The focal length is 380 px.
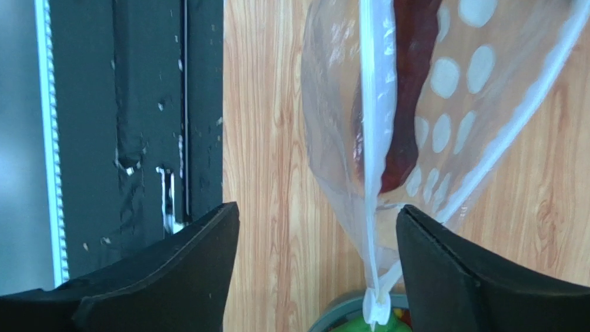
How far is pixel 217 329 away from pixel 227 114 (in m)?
0.286

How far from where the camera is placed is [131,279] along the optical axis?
7.9 centimetres

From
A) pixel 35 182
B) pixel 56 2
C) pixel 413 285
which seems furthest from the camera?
pixel 35 182

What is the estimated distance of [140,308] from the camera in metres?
0.072

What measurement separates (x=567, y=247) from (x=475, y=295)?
0.457 meters

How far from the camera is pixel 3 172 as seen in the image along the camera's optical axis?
15.03 inches

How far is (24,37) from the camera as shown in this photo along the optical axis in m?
0.366

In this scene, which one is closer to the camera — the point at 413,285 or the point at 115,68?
the point at 413,285

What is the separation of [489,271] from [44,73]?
0.418m

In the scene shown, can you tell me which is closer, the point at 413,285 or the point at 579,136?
the point at 413,285

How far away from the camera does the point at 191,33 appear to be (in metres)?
0.382

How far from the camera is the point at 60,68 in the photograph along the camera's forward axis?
0.369m

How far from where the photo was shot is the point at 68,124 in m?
0.376

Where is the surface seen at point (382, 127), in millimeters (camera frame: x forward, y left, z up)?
(158, -37, 16)

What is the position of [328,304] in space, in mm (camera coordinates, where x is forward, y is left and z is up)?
(421, -39, -155)

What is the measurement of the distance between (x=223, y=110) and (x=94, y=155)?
132mm

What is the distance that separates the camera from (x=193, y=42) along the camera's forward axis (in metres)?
0.383

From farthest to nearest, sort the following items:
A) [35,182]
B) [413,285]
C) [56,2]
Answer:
[35,182], [56,2], [413,285]

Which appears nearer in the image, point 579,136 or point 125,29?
point 125,29

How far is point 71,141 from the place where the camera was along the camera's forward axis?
0.379m

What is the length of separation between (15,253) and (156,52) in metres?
0.248

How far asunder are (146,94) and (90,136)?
2.66 inches

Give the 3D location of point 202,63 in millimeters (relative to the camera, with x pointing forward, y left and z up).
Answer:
(386, 92, 103)
